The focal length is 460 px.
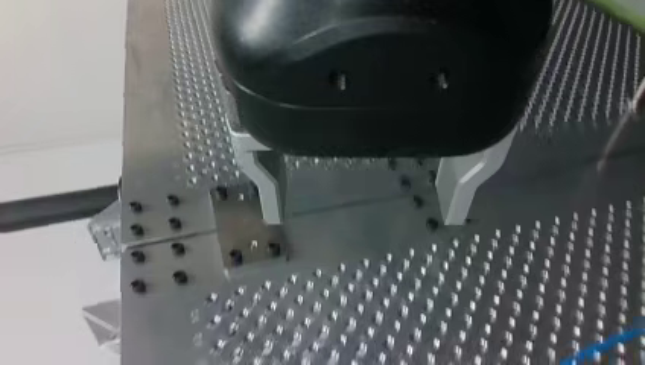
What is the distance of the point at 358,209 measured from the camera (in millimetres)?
413

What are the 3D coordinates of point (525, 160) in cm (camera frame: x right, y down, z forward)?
(20.3, -3.7, 47.5)

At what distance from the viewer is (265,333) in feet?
1.04

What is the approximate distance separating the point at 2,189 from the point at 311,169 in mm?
1135

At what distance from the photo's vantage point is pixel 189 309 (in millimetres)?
331

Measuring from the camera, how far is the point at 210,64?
0.61 m

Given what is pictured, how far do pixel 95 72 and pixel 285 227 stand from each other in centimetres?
115.6

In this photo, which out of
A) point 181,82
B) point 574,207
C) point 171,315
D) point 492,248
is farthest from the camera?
point 181,82

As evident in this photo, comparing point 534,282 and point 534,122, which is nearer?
point 534,282

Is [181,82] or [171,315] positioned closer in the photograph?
[171,315]

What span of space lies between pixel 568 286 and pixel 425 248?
110 millimetres

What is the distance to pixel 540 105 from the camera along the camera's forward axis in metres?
0.56

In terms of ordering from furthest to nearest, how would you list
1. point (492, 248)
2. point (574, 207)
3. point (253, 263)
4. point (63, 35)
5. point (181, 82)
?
1. point (63, 35)
2. point (181, 82)
3. point (574, 207)
4. point (492, 248)
5. point (253, 263)

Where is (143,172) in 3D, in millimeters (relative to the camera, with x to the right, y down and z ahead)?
(-175, -23, 441)

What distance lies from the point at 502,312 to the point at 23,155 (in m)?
1.47

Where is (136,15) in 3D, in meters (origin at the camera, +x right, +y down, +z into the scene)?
(-0.297, -0.281, 0.720)

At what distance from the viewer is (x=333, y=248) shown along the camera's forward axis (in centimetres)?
37.7

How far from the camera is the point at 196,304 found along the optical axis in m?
0.33

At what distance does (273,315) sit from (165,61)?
42.3cm

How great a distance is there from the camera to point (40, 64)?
1.26 metres

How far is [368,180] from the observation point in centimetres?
44.4

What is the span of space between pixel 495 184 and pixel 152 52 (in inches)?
18.75

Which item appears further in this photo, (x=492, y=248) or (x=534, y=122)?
(x=534, y=122)
